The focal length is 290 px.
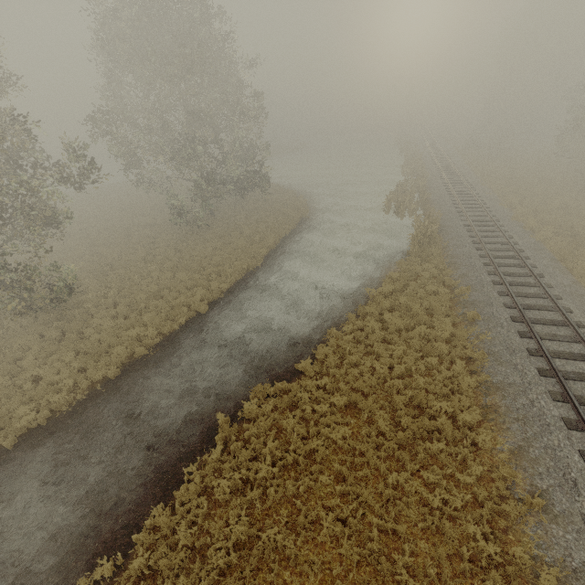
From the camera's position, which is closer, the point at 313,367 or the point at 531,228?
the point at 313,367

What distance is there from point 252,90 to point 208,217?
461 inches

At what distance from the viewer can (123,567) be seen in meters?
7.44

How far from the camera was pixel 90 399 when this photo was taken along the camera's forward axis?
12.1 metres

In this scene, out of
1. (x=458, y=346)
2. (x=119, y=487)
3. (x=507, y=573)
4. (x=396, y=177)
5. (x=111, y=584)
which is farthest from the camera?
(x=396, y=177)

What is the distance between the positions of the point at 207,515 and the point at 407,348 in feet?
30.8

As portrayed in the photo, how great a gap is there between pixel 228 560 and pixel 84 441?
6.90 metres

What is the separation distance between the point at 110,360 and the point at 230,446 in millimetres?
7621

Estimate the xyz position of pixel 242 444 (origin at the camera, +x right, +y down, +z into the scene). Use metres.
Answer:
(-1.64, 5.01, 9.63)

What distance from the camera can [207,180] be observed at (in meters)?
23.8

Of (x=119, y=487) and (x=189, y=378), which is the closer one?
(x=119, y=487)

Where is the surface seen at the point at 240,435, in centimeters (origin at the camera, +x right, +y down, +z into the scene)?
(-178, 494, 1009)

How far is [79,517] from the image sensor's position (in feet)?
28.0

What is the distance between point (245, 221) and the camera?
2716 centimetres

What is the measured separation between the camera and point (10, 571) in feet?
25.1

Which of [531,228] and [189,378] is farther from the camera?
[531,228]

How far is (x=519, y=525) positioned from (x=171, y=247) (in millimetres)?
24233

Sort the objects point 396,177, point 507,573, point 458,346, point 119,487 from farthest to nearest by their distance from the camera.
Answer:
point 396,177, point 458,346, point 119,487, point 507,573

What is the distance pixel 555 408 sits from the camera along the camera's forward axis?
29.8 ft

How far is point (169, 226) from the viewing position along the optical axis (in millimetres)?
28359

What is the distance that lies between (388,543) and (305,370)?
234 inches

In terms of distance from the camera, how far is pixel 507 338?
11773 millimetres
